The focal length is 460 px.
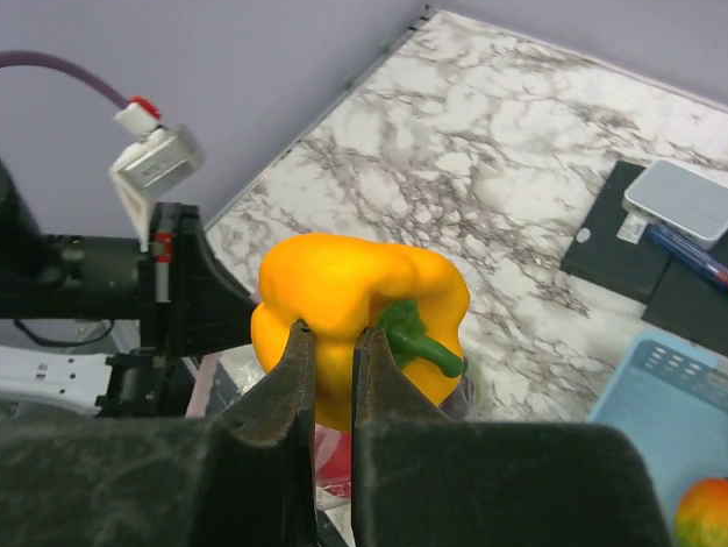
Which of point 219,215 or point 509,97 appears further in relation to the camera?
point 219,215

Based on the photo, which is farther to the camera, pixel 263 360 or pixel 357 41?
pixel 357 41

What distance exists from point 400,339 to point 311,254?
40mm

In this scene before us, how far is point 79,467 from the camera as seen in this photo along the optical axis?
3.1 cm

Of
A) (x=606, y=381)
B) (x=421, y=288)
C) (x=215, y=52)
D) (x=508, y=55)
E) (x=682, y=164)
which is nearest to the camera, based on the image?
(x=421, y=288)

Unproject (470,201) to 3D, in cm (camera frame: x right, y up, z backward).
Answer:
(15.0, 10.1, -64.3)

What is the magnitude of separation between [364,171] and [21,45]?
46.3 cm

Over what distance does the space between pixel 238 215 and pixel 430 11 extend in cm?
53.0

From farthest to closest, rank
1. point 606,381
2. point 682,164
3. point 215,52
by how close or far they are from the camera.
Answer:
point 215,52, point 682,164, point 606,381

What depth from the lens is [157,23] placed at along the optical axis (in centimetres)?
61.5

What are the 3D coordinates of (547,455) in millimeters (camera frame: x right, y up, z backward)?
(13, -13, -31)

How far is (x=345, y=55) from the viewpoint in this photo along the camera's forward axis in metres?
0.84

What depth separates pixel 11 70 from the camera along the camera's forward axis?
1.789 feet

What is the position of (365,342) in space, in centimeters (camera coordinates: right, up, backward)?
(0.0, -1.9, -12.3)

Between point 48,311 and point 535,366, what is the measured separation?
0.47m

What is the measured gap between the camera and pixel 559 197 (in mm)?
599

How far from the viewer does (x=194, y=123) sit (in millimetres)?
729

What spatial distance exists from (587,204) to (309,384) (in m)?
0.58

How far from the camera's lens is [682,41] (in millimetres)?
564

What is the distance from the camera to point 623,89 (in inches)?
25.12

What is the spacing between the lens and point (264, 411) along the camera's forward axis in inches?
3.13

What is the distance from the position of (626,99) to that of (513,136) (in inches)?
6.24

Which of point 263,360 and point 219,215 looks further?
point 219,215
